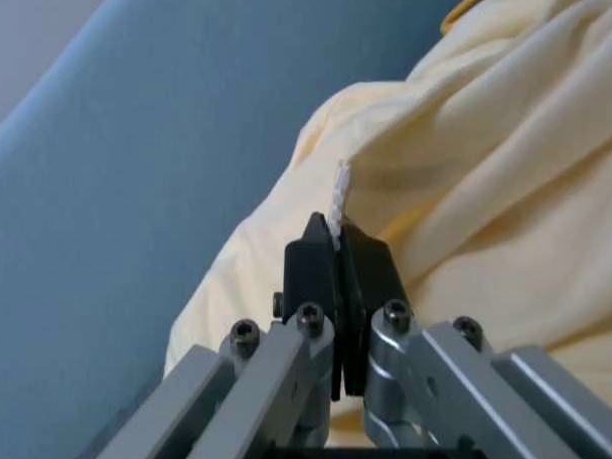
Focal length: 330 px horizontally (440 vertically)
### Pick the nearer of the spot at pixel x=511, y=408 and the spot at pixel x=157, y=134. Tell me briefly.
The spot at pixel x=511, y=408, by the look of it.

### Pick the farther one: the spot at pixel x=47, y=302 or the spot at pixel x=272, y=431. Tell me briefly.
It's the spot at pixel x=47, y=302.

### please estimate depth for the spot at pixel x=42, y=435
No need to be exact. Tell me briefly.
Around 19 inches.

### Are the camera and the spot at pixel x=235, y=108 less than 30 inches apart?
yep

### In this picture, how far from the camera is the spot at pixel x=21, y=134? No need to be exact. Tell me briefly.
Maybe 17 inches.

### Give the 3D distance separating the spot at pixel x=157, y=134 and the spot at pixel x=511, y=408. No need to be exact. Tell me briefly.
approx 20 inches

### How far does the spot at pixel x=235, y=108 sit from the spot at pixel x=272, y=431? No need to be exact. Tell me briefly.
The distance is about 19 inches.

